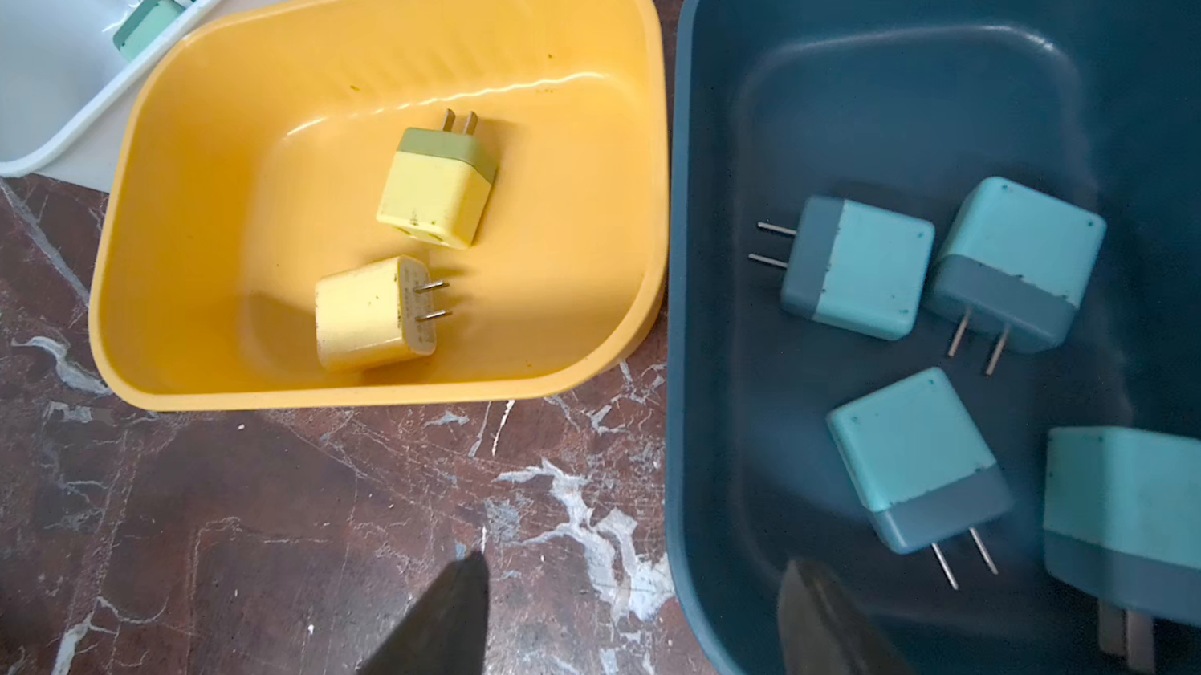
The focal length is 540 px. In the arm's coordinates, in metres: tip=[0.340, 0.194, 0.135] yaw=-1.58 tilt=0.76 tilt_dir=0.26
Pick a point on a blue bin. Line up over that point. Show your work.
Blue bin: pixel (934, 32)
Where the gripper would land: (686, 527)
Error right in the image ≈ 0.100 m
Error up in the image ≈ 0.179 m
Image right, in the arm's axes = (cos(yaw), sin(yaw)) = (cos(-1.58), sin(-1.58)) = (-0.009, -1.000)
Image up, in the arm's axes = (-sin(yaw), cos(yaw)) = (1.000, -0.009)
Move = error right * image right + error up * image up = 0.100 * (-0.009, -1.000) + 0.179 * (1.000, -0.009) = (0.178, -0.102) m
Goal = tip + move = (0.340, 0.194) + (0.178, -0.102) = (0.518, 0.092) m
Length of the move = sqrt(0.178^2 + (-0.102)^2) = 0.205 m
Already lined up (within 0.02 m)? 0.205 >= 0.02, so no
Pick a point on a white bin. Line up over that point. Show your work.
White bin: pixel (41, 85)
Where the gripper would land: (686, 527)
Error right in the image ≈ -0.389 m
Error up in the image ≈ 0.207 m
Image right, in the arm's axes = (cos(yaw), sin(yaw)) = (cos(-1.58), sin(-1.58)) = (-0.009, -1.000)
Image up, in the arm's axes = (-sin(yaw), cos(yaw)) = (1.000, -0.009)
Move = error right * image right + error up * image up = -0.389 * (-0.009, -1.000) + 0.207 * (1.000, -0.009) = (0.211, 0.387) m
Goal = tip + move = (0.340, 0.194) + (0.211, 0.387) = (0.551, 0.581) m
Length of the move = sqrt(0.211^2 + 0.387^2) = 0.441 m
Already lined up (within 0.02 m)? 0.441 >= 0.02, so no
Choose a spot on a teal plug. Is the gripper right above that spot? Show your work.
Teal plug: pixel (854, 269)
Where the gripper would land: (686, 527)
Error right in the image ≈ 0.056 m
Error up in the image ≈ 0.079 m
Image right, in the arm's axes = (cos(yaw), sin(yaw)) = (cos(-1.58), sin(-1.58)) = (-0.009, -1.000)
Image up, in the arm's axes = (-sin(yaw), cos(yaw)) = (1.000, -0.009)
Move = error right * image right + error up * image up = 0.056 * (-0.009, -1.000) + 0.079 * (1.000, -0.009) = (0.078, -0.057) m
Goal = tip + move = (0.340, 0.194) + (0.078, -0.057) = (0.418, 0.137) m
Length of the move = sqrt(0.078^2 + (-0.057)^2) = 0.097 m
Lined up (within 0.02 m)? 0.097 >= 0.02, so no
